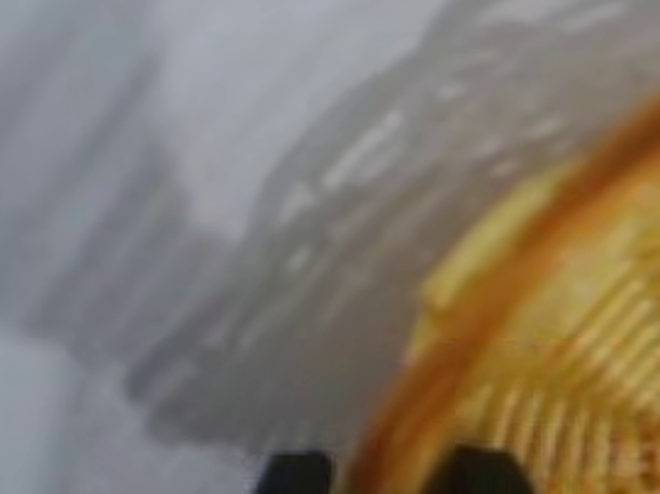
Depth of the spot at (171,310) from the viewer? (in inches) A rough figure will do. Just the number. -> 5
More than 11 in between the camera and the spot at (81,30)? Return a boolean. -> False
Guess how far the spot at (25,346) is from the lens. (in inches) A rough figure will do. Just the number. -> 5
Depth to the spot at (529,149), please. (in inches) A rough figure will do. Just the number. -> 5
